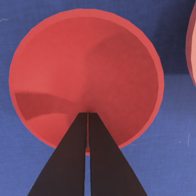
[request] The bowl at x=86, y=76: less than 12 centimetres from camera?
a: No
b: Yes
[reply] b
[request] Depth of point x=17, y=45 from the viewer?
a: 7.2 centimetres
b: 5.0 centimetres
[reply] a
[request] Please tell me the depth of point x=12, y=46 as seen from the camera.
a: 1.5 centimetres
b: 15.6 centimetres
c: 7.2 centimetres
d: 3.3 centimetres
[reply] c
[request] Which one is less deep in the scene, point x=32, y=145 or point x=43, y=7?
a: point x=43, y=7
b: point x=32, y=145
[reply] a
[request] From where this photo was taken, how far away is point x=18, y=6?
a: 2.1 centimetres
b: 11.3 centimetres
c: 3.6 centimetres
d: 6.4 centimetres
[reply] d
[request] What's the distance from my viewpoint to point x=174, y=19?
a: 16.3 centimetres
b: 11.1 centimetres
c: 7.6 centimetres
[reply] c
